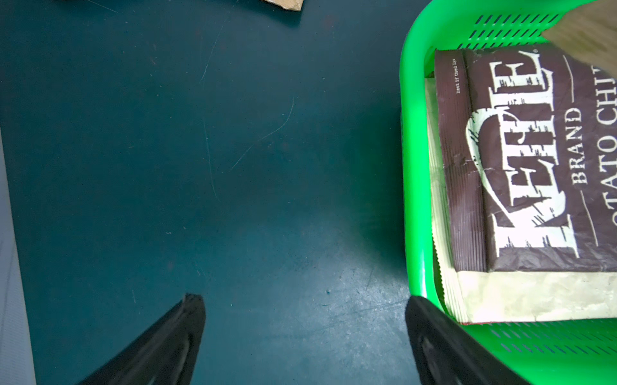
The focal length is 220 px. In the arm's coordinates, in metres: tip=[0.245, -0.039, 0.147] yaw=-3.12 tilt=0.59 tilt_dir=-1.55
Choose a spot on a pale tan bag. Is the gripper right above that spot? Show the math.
Pale tan bag: at (501, 299)
Where the gripper would land: (306, 253)
Gap right in the picture: about 0.144 m
Gap up in the picture: about -0.020 m
Picture right, in the arm's axes = (cos(yaw), sin(yaw)) = (cos(-3.12), sin(-3.12)) = (-1.000, -0.022)
Picture up, in the arm's axes = (-sin(yaw), cos(yaw)) = (0.022, -1.000)
Move = gap right * picture right + gap up * picture up = 0.144 * (-1.000, -0.022) + (-0.020) * (0.022, -1.000) = (-0.144, 0.017) m
Target = tip + move = (0.245, -0.039) + (-0.144, 0.017) = (0.101, -0.022) m
Distance to move = sqrt((-0.144)^2 + 0.017^2) = 0.145 m
Lined up (within 0.02 m)? 0.145 >= 0.02, so no
